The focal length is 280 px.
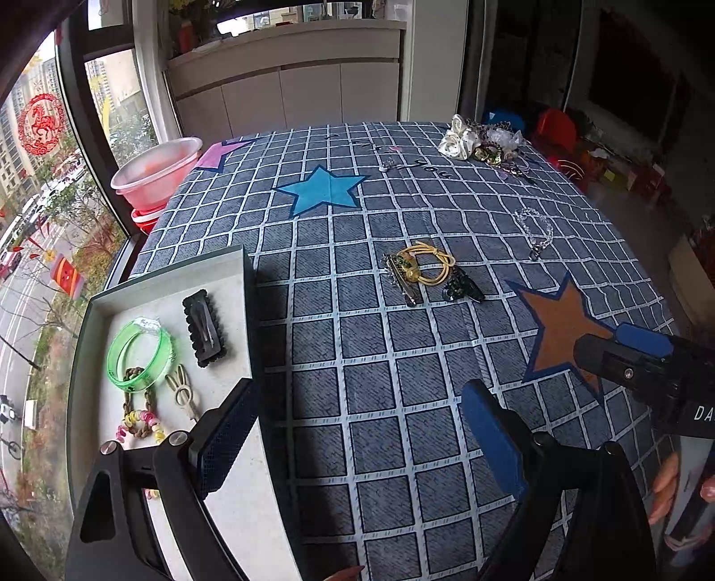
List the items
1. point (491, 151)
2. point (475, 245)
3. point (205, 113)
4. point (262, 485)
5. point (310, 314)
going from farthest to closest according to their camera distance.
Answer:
1. point (205, 113)
2. point (491, 151)
3. point (475, 245)
4. point (310, 314)
5. point (262, 485)

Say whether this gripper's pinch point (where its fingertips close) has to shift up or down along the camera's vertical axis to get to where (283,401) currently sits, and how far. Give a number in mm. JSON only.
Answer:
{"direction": "down", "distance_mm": 34}

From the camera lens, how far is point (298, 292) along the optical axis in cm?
24.2

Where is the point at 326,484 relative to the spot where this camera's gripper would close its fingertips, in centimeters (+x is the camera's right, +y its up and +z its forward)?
(-2.2, -8.2, 2.2)

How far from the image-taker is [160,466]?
0.172 ft

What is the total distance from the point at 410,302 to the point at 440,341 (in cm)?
4.2

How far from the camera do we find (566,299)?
0.234 m

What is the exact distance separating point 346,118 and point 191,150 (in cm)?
77.5

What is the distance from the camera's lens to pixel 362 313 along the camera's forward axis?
0.745 feet

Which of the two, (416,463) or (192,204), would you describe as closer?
(416,463)

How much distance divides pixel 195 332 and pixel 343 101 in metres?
1.358

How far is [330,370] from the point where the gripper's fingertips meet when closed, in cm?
7.4

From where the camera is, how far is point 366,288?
0.798 ft

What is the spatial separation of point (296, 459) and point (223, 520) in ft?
0.246

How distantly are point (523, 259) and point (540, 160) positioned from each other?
0.389 metres

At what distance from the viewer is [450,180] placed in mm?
356

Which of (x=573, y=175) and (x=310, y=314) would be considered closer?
(x=310, y=314)

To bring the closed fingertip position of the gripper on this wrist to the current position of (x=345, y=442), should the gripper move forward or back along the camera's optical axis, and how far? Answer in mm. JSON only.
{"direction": "forward", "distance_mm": 39}

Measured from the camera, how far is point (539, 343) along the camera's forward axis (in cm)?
20.9

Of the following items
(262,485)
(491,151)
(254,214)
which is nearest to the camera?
(262,485)

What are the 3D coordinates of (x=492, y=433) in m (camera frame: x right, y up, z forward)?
(0.045, -0.043, 0.079)

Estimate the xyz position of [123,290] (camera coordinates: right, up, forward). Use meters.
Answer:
(-0.250, 0.016, 0.211)

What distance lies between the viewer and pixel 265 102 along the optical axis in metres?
1.011

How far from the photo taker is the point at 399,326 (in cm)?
22.1

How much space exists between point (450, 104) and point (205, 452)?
4.968 feet

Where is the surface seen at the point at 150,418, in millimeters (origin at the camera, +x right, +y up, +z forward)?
(-160, -86, 152)

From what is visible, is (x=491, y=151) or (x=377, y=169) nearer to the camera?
(x=377, y=169)
